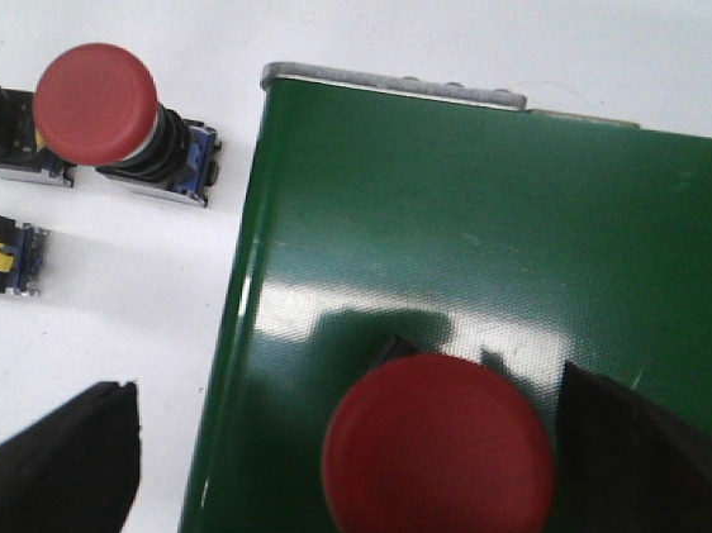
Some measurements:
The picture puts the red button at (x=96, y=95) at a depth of 189 millimetres.
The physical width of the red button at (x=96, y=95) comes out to 37 millimetres.
